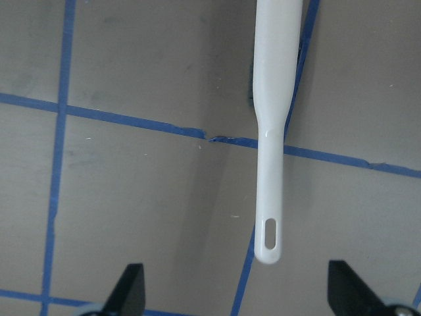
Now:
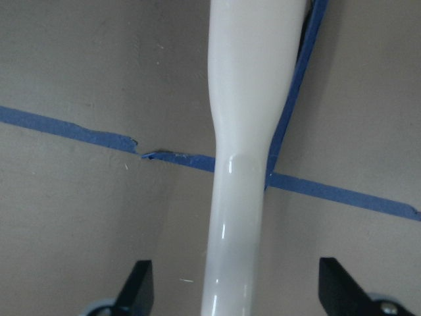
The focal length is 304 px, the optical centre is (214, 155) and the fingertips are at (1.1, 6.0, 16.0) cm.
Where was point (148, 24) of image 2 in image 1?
[213, 67]
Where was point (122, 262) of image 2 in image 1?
[196, 206]
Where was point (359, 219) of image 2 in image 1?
[335, 170]
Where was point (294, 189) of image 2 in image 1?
[296, 154]
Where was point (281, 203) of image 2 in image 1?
[289, 164]
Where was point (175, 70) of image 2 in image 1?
[227, 90]
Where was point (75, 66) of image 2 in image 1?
[173, 92]
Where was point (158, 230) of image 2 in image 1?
[218, 184]
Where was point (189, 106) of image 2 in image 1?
[234, 110]
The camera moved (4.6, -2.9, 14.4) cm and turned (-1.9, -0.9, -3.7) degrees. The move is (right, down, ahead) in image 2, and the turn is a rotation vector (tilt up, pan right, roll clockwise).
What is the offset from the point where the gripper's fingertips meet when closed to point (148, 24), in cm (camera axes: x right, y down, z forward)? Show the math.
In image 1: (213, 67)
Lens distortion: small
With the camera's turn undone = (213, 67) rotated by (1.9, 0.9, 3.7) degrees = (224, 56)
Shift in x = 224 - 148 = 76 px
Pixels from centre = 224 - 214 = 10 px
Depth = (focal length * move right - pixels from centre * move ahead) / shift = (304 * 4.6 - 10 * 14.4) / 76 = (1398.4 - 144) / 76 = 1254.4 / 76 = 16.5 cm
Right of the camera = (x - centre x) * depth / focal length = (148 - 214) * 16.5 / 304 = -3.6 cm
Down from the camera = (y - centre y) * depth / focal length = (24 - 155) * 16.5 / 304 = -7.1 cm
From the fingertips = (right, down, depth) - fingertips = (-3.6, -7.1, 16.5) - (1.1, 6.0, 16.0) = (-4.7, -13.1, 0.5) cm
Between the fingers? no
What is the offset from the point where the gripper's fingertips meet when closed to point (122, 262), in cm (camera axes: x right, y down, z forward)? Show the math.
In image 1: (196, 206)
Lens distortion: small
With the camera's turn undone = (196, 206) rotated by (1.9, 0.9, 3.7) degrees = (198, 195)
Shift in x = 198 - 122 = 76 px
Pixels from centre = 198 - 214 = -16 px
Depth = (focal length * move right - pixels from centre * move ahead) / shift = (304 * 4.6 - (-16) * 14.4) / 76 = (1398.4 - (-230.4)) / 76 = 1628.8 / 76 = 21.4 cm
Right of the camera = (x - centre x) * depth / focal length = (122 - 214) * 21.4 / 304 = -6.5 cm
Down from the camera = (y - centre y) * depth / focal length = (262 - 155) * 21.4 / 304 = 7.5 cm
From the fingertips = (right, down, depth) - fingertips = (-6.5, 7.5, 21.4) - (1.1, 6.0, 16.0) = (-7.6, 1.5, 5.4) cm
Between the fingers? no
